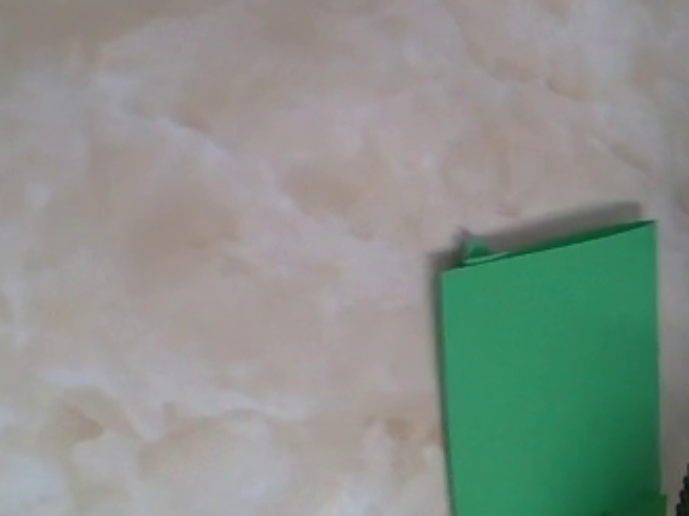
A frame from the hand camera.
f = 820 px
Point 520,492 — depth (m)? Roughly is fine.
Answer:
Roughly 0.28 metres
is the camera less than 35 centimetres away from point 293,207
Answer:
Yes
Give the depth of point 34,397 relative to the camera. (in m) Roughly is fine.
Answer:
Roughly 0.19 metres
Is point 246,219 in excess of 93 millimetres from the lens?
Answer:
Yes
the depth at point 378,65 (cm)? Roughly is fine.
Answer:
Roughly 23 centimetres
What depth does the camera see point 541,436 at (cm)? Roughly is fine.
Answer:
Roughly 28 centimetres
